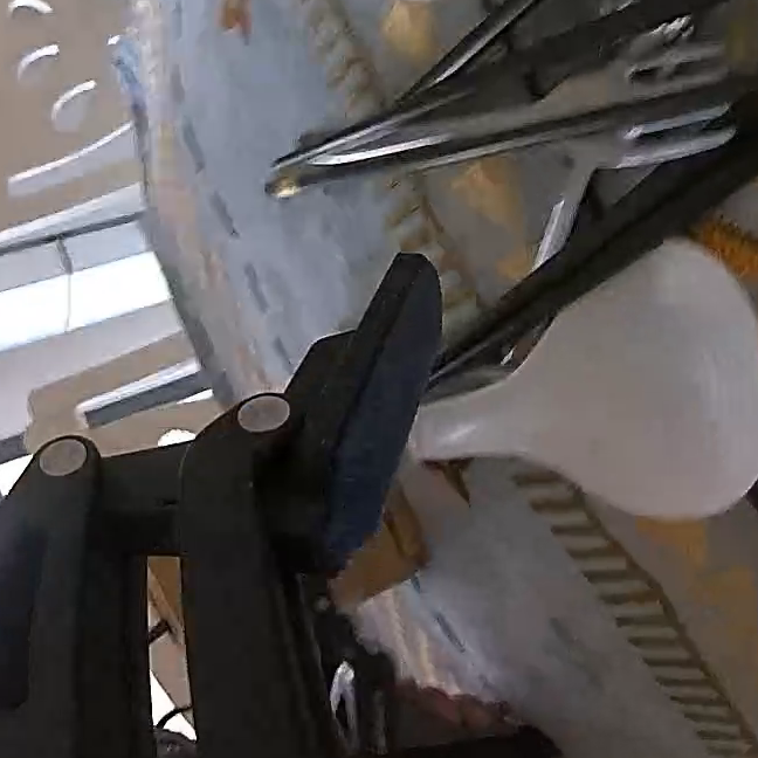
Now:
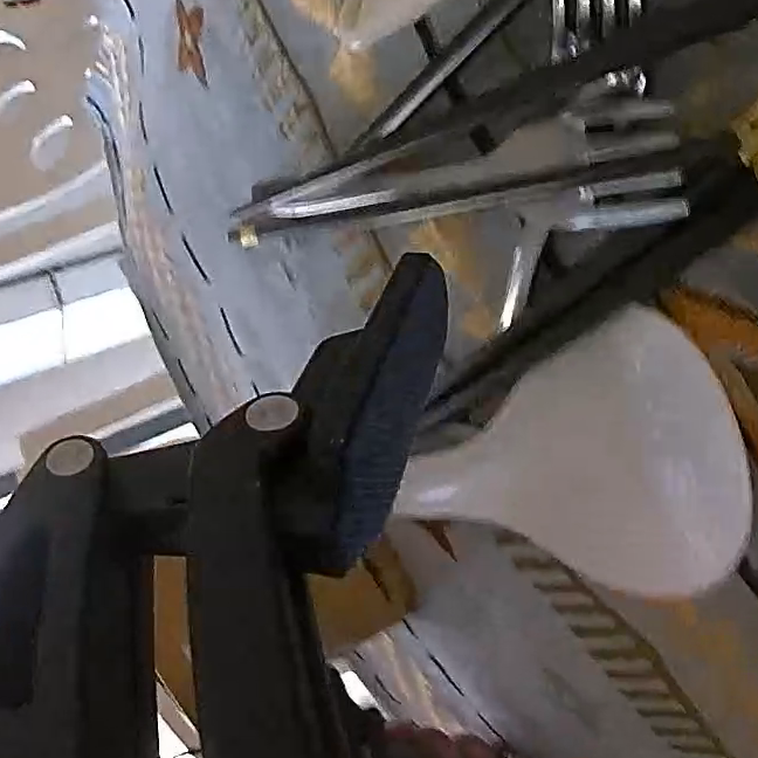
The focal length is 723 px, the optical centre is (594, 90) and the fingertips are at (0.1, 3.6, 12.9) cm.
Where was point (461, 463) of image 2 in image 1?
[487, 403]
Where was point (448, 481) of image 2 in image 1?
[474, 419]
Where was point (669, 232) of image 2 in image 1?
[707, 169]
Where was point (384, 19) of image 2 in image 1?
out of view
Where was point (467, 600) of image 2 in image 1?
[478, 550]
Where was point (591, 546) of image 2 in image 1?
[611, 472]
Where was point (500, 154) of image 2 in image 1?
[550, 99]
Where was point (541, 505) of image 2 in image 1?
[564, 438]
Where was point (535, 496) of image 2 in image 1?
[559, 429]
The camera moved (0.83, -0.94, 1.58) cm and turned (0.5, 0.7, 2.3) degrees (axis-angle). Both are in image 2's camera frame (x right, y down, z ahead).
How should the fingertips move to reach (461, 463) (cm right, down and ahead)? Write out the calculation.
Match in image 1: (487, 403)
Lens distortion: too large to triangulate
Depth by eye ≈ 17.2 cm
Right of the camera ≈ -3.6 cm
Down from the camera ≈ 10.0 cm
From the fingertips = (right, down, depth) − fingertips = (-3.6, 10.0, 17.2) − (0.1, 3.6, 12.9) = (-3.7, 6.4, 4.3) cm
Would closing now pinch that exact spot? no
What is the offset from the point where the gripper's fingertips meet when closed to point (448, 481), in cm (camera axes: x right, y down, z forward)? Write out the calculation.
Match in image 1: (474, 419)
Lens distortion: too large to triangulate
Depth by eye ≈ 17.4 cm
Right of the camera ≈ -4.0 cm
Down from the camera ≈ 10.7 cm
From the fingertips = (right, down, depth) − fingertips = (-4.0, 10.7, 17.4) − (0.1, 3.6, 12.9) = (-4.1, 7.1, 4.5) cm
Would closing now pinch that exact spot? no
